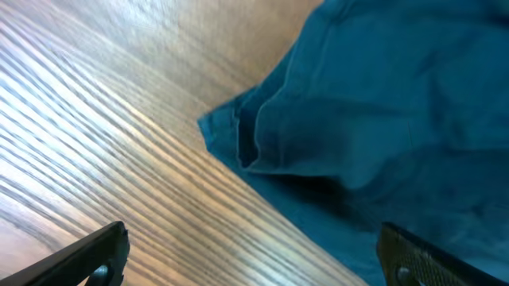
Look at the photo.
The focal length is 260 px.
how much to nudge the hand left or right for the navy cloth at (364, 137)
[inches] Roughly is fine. Right 3 inches
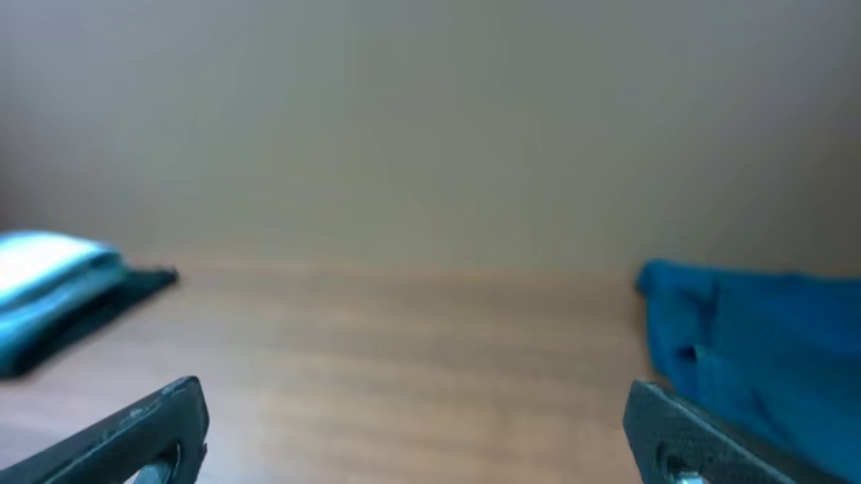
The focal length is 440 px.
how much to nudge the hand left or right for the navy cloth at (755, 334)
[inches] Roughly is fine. Right 12 inches
